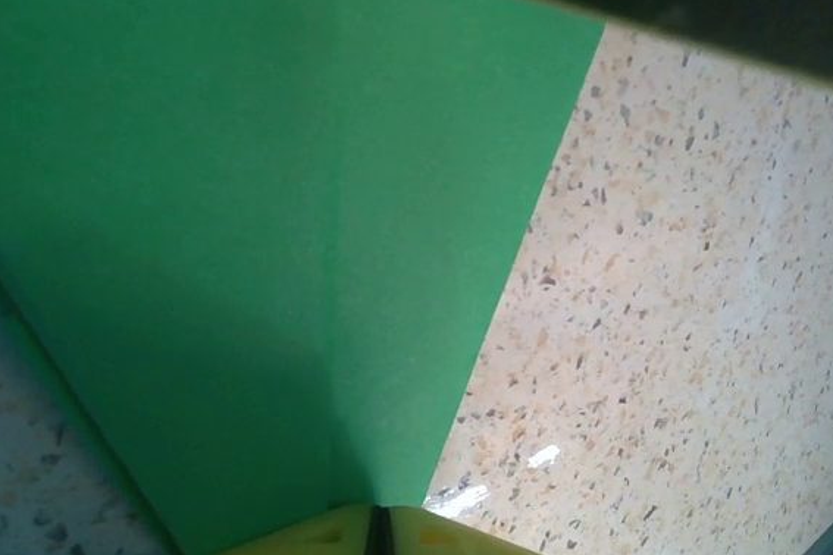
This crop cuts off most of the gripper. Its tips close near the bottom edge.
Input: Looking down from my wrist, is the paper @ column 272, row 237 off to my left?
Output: Yes.
